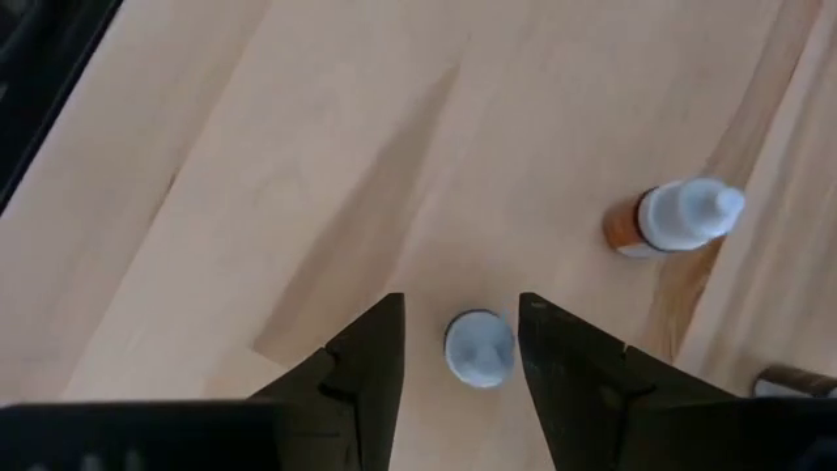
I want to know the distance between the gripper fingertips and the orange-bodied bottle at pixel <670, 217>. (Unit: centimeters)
6 cm.

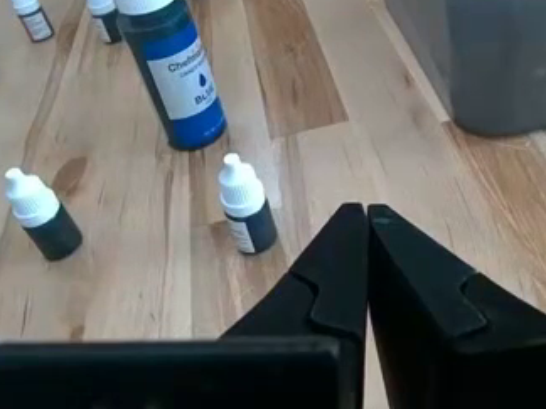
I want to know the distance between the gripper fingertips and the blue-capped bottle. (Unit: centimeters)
18 cm.

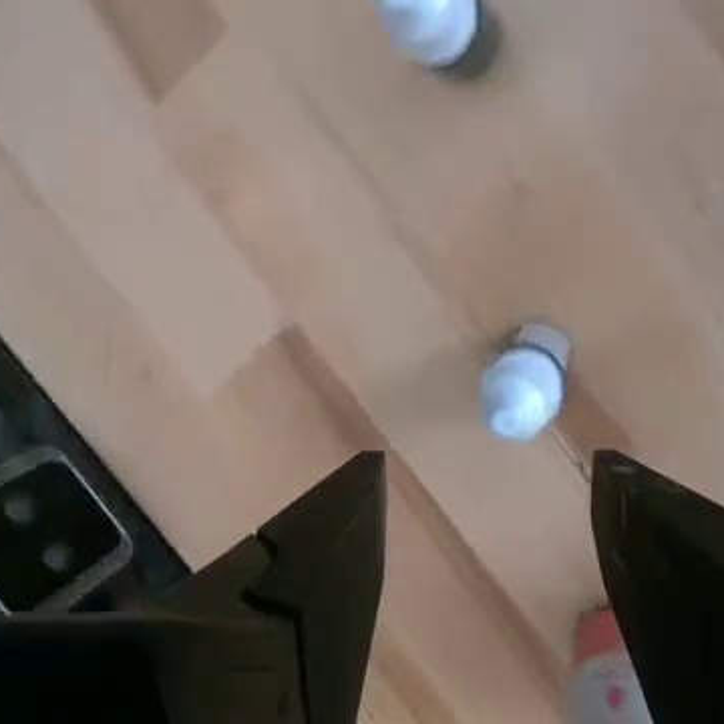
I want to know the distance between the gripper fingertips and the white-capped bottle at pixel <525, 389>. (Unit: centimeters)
3 cm.

